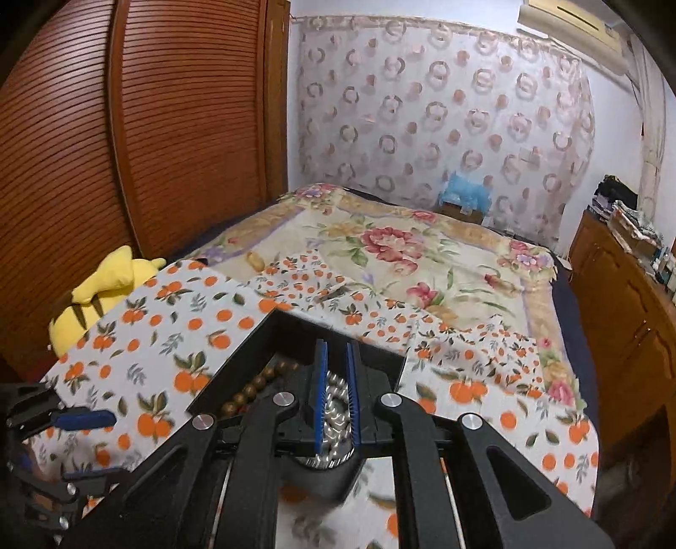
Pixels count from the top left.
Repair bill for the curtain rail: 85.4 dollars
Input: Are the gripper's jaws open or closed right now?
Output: Nearly closed, with a small gap
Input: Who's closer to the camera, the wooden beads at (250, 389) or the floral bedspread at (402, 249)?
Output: the wooden beads
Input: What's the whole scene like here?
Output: It's a bedroom with a bed covered in a floral spread, and in front of it a white cloth printed with oranges and leaves. A black tray holding strings of beads sits on the cloth beneath a dark gripper, with a yellow plush-looking item off to the left. Around the room are reddish-brown slatted panels, a pale curtain with ring patterns and a wooden cabinet with things piled on top.
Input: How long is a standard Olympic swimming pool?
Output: A standard Olympic swimming pool is 50 metres long.
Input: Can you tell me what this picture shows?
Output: A gripper with blue-edged fingers is held over a black tray of brown and silvery beads in a bedroom.
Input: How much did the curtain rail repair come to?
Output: The repair came to 85.4 dollars.
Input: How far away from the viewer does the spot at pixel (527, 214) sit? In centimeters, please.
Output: 147.9 cm
